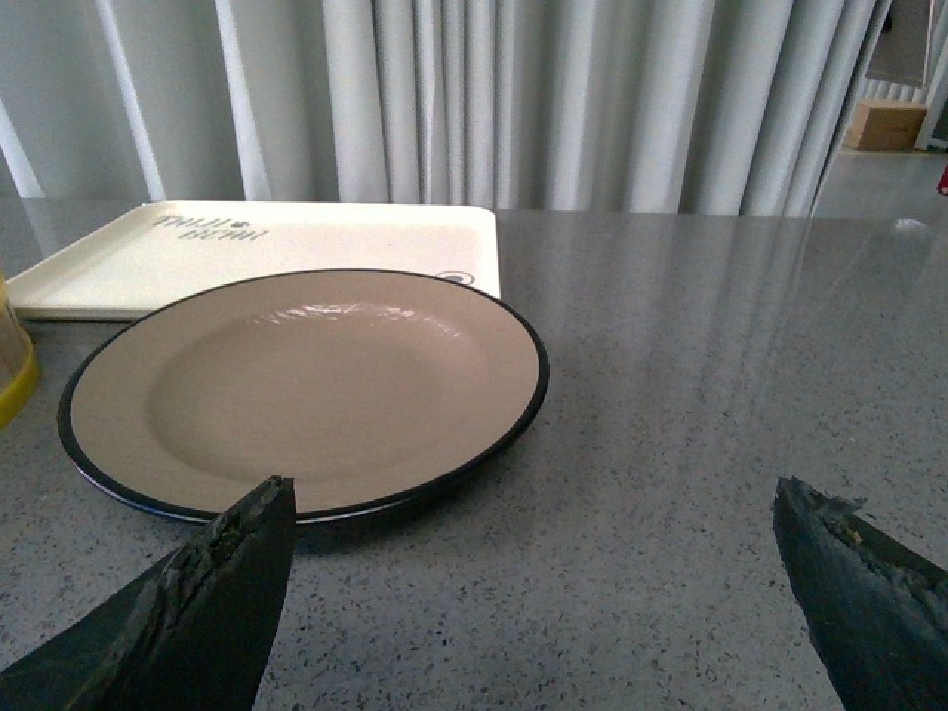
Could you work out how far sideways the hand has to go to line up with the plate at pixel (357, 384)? left 7.5 centimeters
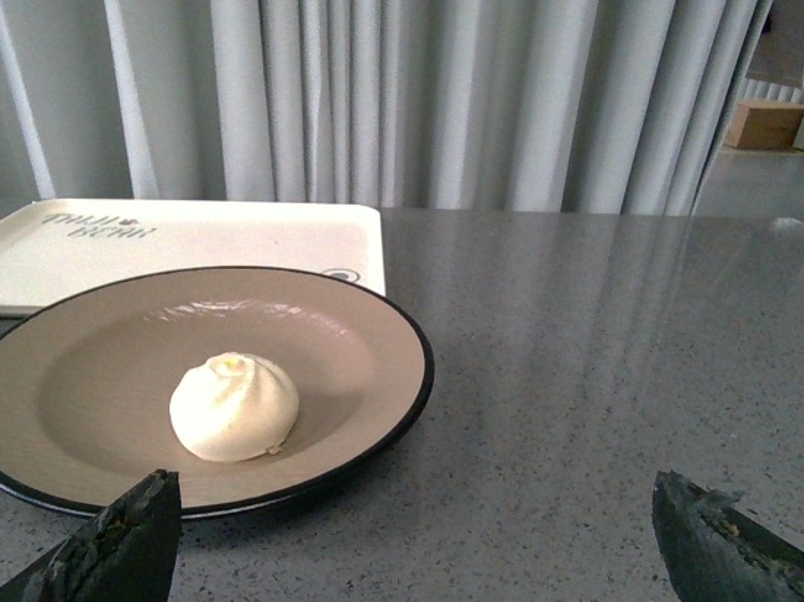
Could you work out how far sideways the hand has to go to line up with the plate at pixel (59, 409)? left 15.3 centimeters
